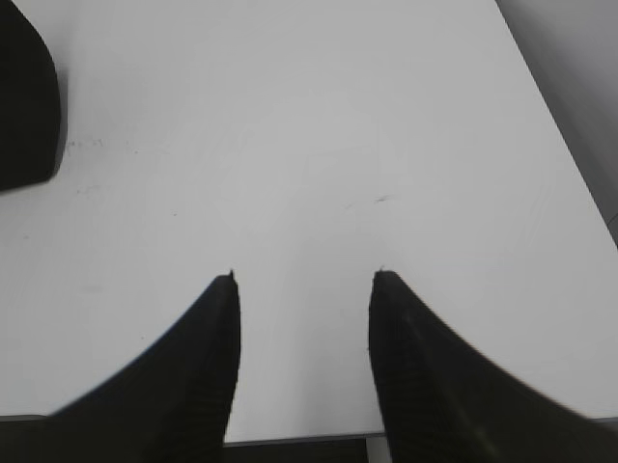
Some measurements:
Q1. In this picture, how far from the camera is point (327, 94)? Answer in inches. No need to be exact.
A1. About 18in

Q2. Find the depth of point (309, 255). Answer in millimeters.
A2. About 365mm

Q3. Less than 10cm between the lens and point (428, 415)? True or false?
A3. True

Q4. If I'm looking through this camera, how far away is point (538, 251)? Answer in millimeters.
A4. About 361mm

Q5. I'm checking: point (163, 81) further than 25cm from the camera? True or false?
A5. True

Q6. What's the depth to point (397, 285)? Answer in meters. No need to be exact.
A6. About 0.11m

